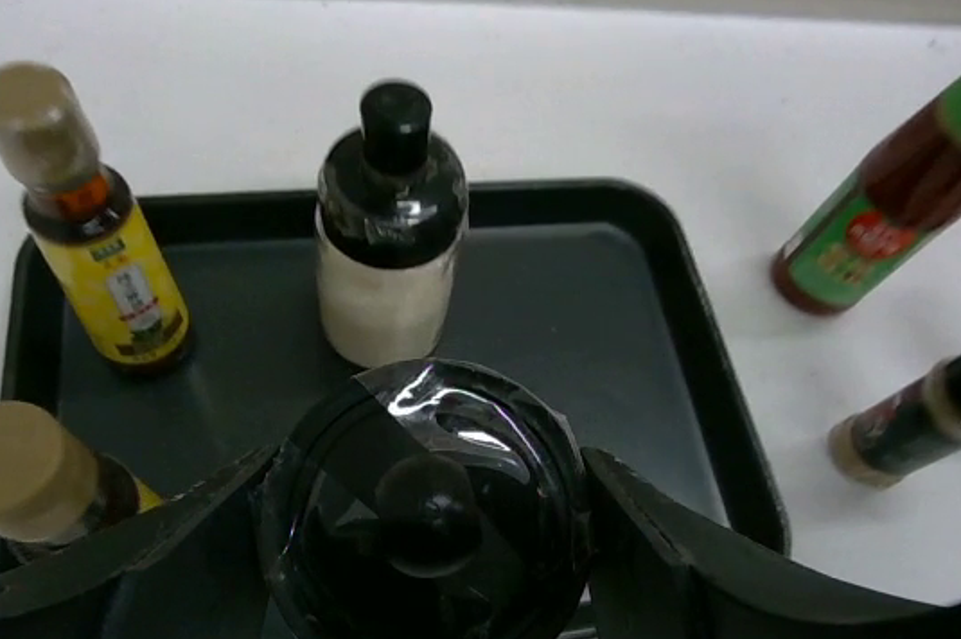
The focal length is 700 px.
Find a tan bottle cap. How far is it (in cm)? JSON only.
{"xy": [11, 467], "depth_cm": 16.3}
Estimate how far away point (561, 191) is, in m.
0.39
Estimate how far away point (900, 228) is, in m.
0.34
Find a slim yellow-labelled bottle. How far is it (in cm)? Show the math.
Pixel: (88, 225)
Opposite edges: (35, 242), (131, 193)
Size in the image = √((131 − 35)² + (242 − 193)²) = 108 px
Real size ≈ 3.7 cm
Depth = focal length × real size ÷ size in the image = 700 × 3.7 ÷ 108 = 24.0 cm
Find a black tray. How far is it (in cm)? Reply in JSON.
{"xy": [579, 295], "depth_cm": 39.1}
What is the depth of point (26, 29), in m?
0.42
